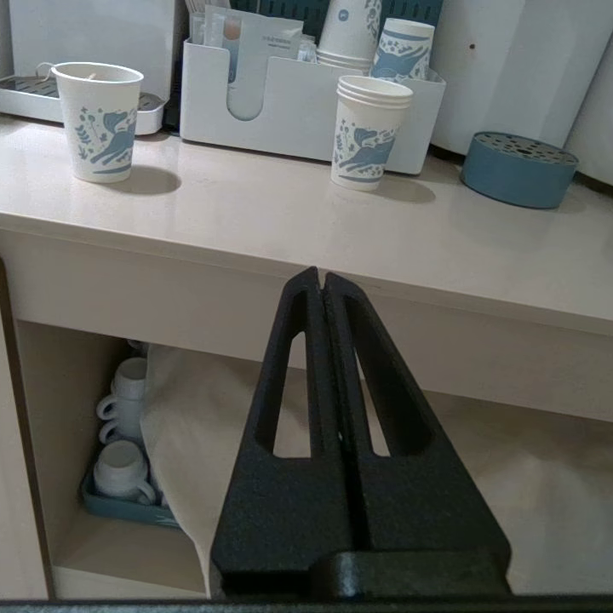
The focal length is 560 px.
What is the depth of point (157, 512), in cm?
76.8
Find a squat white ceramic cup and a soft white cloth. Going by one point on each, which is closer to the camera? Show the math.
Squat white ceramic cup: pixel (120, 473), depth ≈ 75.7 cm
Soft white cloth: pixel (566, 471), depth ≈ 68.8 cm
Depths: 68.8 < 75.7
Closer: soft white cloth
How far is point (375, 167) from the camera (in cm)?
57.5
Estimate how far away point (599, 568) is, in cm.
71.5
